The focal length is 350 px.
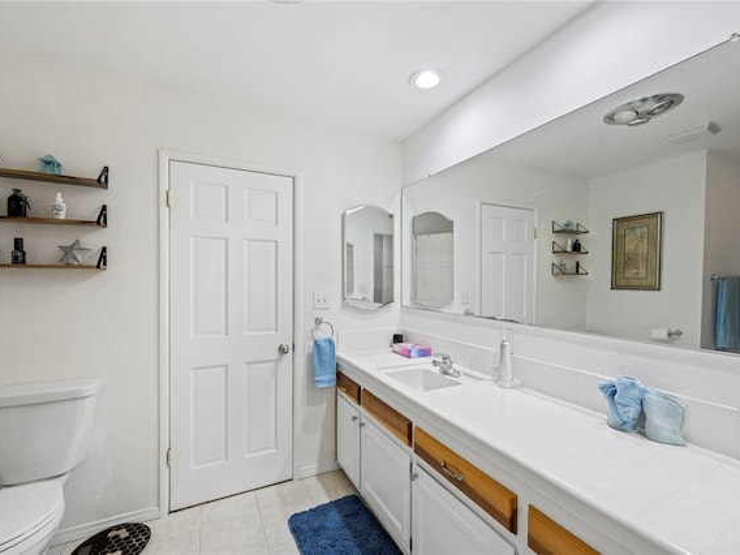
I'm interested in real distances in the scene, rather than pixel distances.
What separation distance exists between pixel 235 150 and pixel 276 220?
1.60 ft

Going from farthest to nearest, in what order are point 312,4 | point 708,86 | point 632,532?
point 312,4 > point 708,86 > point 632,532

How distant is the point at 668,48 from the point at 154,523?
315 cm

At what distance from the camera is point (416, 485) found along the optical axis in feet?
4.85

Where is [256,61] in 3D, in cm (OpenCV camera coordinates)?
(-57, -108, 174)

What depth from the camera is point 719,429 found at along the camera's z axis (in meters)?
1.02

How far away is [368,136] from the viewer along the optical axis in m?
2.55

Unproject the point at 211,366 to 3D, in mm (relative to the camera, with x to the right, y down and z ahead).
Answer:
(-956, 540, 2115)

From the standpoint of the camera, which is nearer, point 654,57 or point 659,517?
point 659,517

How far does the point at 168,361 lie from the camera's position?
79.0 inches

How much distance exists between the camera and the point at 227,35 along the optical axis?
5.12ft

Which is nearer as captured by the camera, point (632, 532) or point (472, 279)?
point (632, 532)

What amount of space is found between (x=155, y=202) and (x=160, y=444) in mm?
1369

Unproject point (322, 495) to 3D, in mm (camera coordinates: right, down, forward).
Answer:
(-296, 1368, 2174)

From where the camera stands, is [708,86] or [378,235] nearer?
[708,86]

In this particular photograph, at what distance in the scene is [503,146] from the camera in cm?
176

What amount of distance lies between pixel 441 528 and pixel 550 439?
567 mm

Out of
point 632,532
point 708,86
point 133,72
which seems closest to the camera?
point 632,532

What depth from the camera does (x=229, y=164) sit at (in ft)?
7.03

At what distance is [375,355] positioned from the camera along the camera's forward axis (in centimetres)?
240

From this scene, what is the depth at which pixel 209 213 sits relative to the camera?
6.91ft

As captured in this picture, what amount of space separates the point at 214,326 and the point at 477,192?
1.76 m

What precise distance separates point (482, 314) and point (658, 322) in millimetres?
848
